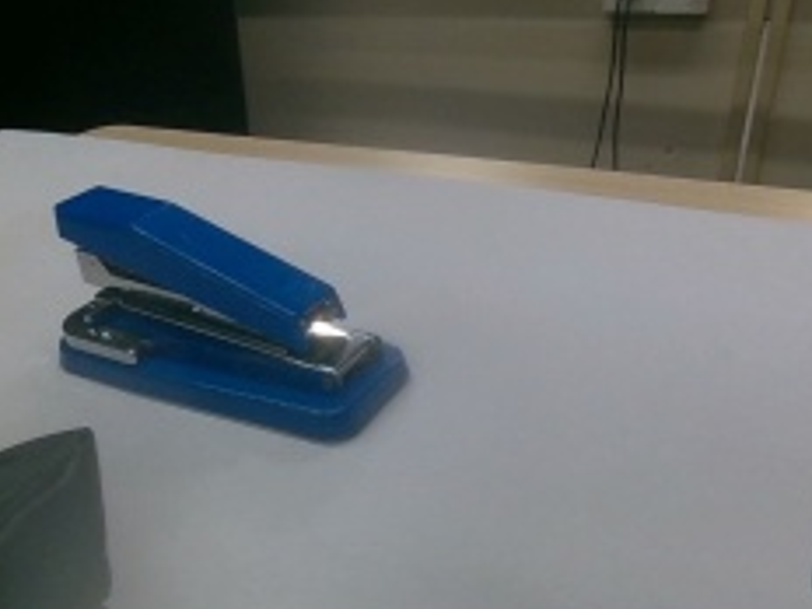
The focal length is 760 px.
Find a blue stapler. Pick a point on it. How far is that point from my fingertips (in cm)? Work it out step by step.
Where the fingertips would meet: at (451, 449), depth ≈ 11.2 cm
Blue stapler: at (208, 327), depth ≈ 26.5 cm
Ahead = object depth - fingertip depth = 26.5 - 11.2 = 15.3 cm
Right of the fingertips ≈ -7.2 cm
Down from the fingertips ≈ -3.3 cm
Straight-line distance = sqrt(ahead^2 + right^2 + down^2) = sqrt(15.3^2 + (-7.2)^2 + (-3.3)^2) = 17.2 cm
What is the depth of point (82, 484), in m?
0.084
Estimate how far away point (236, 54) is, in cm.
130.5
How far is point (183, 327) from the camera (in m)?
0.270
